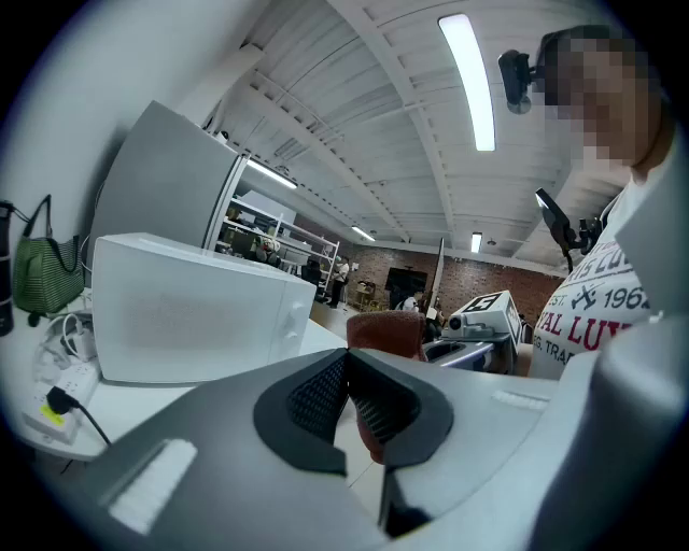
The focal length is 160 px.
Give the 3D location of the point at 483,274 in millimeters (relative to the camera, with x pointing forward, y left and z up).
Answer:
(3679, -3789, -84)

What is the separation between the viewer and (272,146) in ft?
7.803

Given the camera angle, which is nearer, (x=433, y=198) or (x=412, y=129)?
(x=412, y=129)

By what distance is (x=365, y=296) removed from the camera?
466.8cm

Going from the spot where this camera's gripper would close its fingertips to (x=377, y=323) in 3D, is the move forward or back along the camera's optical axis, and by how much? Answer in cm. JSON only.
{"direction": "forward", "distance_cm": 2.2}

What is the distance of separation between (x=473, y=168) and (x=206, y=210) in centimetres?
288.6

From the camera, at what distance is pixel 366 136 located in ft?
6.010

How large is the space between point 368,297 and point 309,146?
389.6 cm

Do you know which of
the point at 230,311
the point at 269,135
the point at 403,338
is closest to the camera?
the point at 403,338

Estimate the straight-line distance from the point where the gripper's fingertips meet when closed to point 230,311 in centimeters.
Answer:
27.9

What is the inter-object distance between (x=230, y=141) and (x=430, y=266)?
18.153 feet

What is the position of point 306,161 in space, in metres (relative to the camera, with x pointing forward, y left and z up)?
(2.711, 0.750, 2.099)

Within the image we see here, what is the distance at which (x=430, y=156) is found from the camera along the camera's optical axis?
1659mm

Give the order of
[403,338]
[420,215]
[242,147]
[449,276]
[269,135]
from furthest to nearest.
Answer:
[449,276], [420,215], [242,147], [269,135], [403,338]

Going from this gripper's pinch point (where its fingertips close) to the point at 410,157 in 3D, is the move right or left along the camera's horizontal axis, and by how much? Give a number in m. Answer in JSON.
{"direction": "right", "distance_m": 0.942}

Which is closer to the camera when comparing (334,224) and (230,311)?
(230,311)

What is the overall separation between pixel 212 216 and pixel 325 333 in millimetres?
783

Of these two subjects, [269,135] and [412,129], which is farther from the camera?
[269,135]

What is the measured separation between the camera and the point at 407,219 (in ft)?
13.199

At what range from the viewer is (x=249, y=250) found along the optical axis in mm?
2014

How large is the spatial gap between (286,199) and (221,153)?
371.5 centimetres

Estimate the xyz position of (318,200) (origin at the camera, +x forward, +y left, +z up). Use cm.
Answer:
(416.0, 74.5, 193.1)

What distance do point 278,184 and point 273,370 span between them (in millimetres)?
4457

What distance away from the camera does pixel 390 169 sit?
2.408 m

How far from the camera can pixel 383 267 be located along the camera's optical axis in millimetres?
4807

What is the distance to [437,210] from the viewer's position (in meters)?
3.139

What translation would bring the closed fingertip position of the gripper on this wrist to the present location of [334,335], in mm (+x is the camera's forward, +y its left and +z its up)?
(683, 66, -269)
